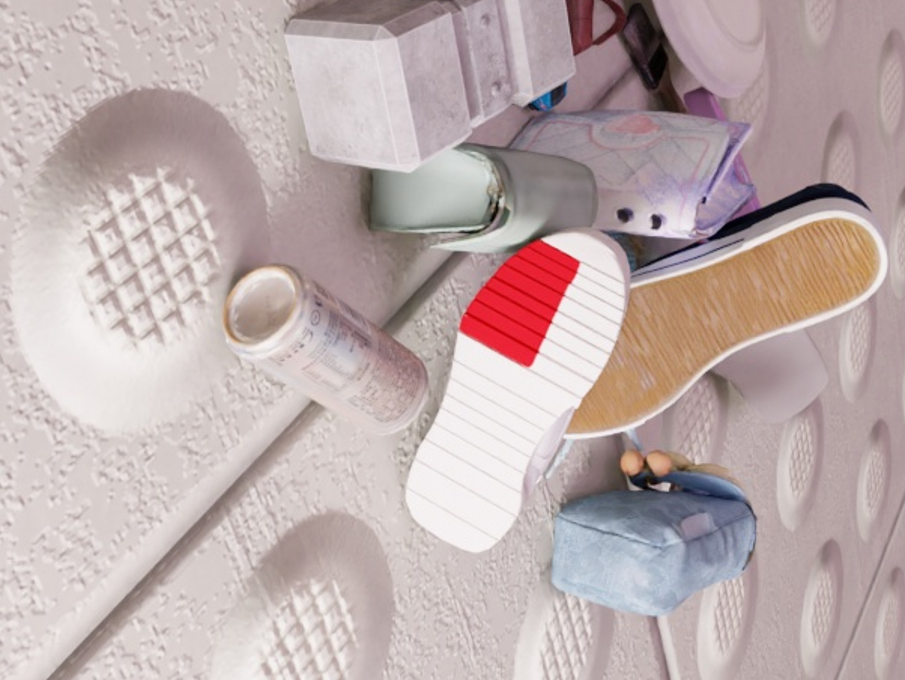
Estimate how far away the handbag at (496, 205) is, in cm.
84.9
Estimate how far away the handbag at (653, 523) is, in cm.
110.9
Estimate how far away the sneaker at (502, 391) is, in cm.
88.3
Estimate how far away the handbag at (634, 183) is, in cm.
97.4
